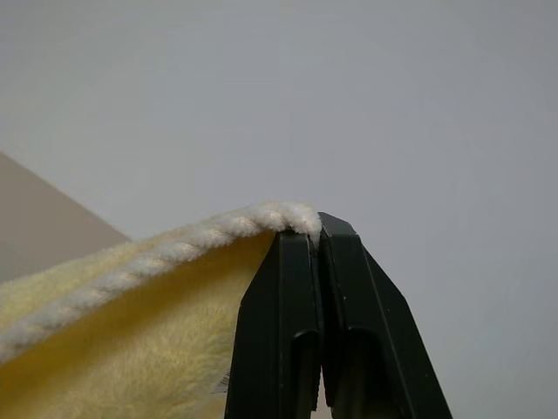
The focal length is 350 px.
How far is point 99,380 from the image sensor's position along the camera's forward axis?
98 mm

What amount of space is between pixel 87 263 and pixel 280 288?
0.057 metres

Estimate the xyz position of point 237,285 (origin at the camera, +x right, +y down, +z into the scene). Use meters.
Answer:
(-0.011, 0.022, 0.096)

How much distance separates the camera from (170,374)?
0.097 m

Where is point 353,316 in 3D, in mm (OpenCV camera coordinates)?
(14, 20, 62)

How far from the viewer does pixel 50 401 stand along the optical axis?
99mm

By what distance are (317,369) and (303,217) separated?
34 mm

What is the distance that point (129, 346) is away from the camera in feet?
0.317

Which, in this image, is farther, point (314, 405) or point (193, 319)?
point (193, 319)

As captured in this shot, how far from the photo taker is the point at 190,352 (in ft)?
0.318

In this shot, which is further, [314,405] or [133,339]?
[133,339]

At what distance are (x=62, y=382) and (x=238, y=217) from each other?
0.073m

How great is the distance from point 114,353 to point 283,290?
0.061 metres

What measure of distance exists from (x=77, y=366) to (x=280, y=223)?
0.072 metres

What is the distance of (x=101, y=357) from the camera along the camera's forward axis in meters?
0.097

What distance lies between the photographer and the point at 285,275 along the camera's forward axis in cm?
7.0

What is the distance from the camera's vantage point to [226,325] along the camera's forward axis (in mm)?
96

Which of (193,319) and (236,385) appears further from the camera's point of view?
(193,319)

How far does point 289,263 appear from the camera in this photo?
0.073 m

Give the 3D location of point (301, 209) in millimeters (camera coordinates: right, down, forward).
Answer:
(6, 0, 86)
